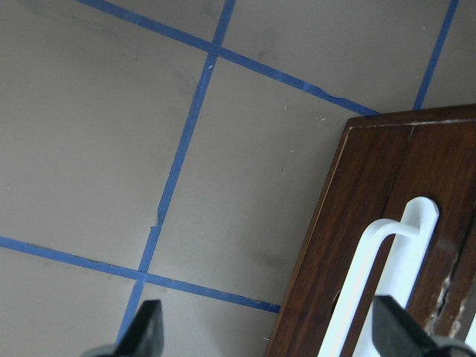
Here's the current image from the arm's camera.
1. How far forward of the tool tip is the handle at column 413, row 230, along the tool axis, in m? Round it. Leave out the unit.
0.07
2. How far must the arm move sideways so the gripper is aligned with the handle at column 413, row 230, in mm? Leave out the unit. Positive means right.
103
